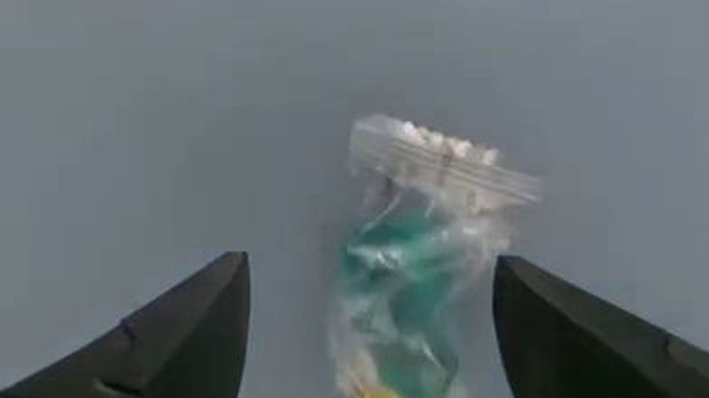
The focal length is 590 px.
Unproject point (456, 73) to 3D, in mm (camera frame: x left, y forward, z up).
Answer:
(-21, 123, 26)

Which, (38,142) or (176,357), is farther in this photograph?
(38,142)

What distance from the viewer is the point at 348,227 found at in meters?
0.128

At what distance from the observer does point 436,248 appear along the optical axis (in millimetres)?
130

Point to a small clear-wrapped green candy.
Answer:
(407,290)

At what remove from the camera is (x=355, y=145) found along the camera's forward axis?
0.124 meters

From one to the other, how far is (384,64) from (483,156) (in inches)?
1.17

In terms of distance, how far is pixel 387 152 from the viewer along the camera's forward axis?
0.409ft

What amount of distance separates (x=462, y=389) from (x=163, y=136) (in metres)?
0.090

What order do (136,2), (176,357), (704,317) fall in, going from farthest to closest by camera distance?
(704,317), (136,2), (176,357)

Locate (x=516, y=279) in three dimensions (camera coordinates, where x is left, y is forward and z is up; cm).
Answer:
(-2.6, 9.8, -1.3)

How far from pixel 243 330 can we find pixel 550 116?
79mm

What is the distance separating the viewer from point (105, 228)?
0.395 ft

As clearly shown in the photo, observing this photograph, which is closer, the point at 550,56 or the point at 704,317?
the point at 550,56

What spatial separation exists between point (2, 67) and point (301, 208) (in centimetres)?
6.6

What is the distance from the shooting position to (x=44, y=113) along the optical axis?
112 millimetres

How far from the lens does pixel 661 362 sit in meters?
0.070

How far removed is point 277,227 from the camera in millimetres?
126
